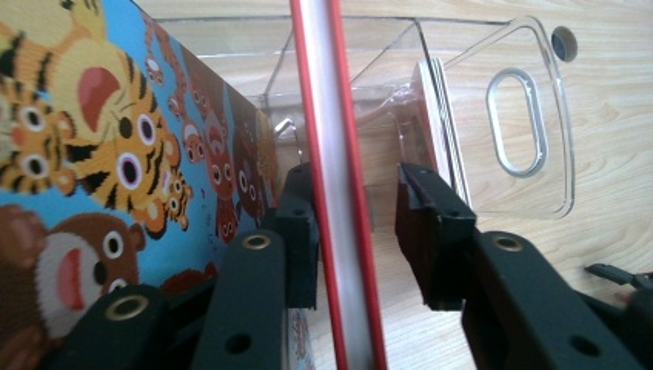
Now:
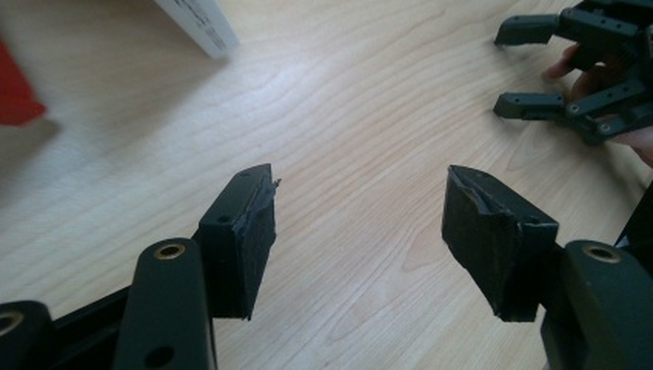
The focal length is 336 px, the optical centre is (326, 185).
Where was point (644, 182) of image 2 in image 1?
out of view
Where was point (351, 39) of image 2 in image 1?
hidden
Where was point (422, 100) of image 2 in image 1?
hidden
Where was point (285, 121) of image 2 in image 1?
hidden
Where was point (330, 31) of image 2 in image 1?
hidden
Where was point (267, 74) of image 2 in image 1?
hidden
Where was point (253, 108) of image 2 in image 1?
hidden
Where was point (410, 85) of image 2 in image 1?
hidden
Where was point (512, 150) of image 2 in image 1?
hidden
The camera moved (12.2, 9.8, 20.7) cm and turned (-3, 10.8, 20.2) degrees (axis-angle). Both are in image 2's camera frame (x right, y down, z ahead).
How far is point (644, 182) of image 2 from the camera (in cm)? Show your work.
In image 1: out of view, so can't triangulate
Depth ≈ 36.3 cm
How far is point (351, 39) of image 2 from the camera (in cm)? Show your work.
In image 1: hidden, so can't triangulate
Depth ≈ 20.6 cm
